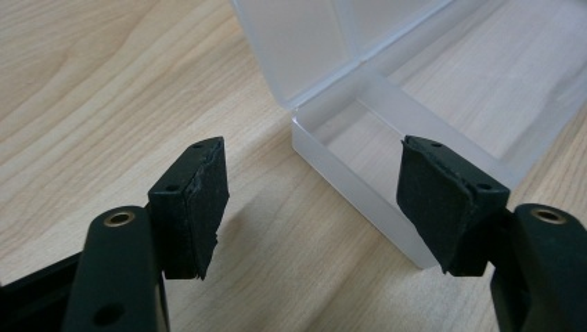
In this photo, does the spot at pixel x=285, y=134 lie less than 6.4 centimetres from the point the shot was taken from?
No
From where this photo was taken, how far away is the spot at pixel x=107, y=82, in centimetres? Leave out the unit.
14.1
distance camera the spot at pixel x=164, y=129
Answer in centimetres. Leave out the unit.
12.9
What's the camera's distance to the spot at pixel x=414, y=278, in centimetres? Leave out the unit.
10.4
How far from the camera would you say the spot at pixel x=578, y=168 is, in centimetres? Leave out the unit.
12.9
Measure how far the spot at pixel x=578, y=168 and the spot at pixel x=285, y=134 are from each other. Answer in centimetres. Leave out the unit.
12.7
